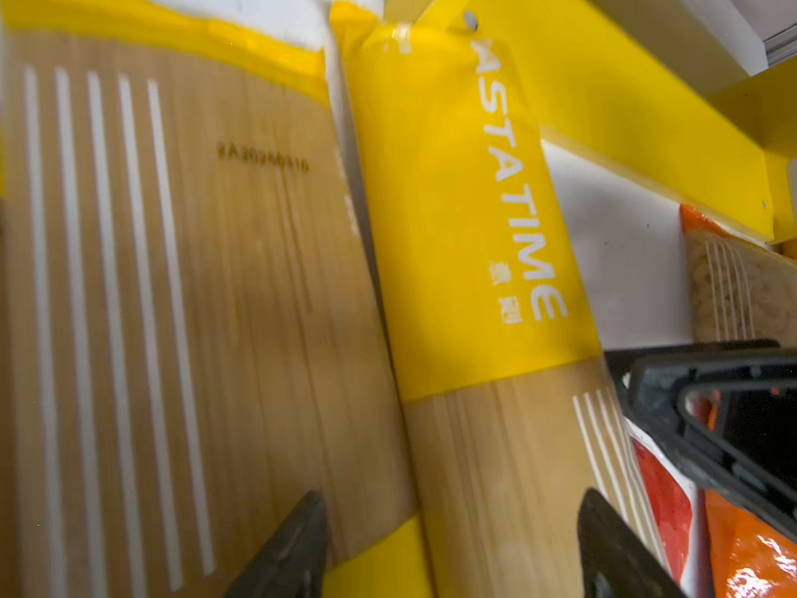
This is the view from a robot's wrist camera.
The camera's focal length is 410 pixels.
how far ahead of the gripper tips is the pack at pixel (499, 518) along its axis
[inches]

About 0.5in, forward only.

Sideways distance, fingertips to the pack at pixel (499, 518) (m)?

Probably 0.015m to the right.

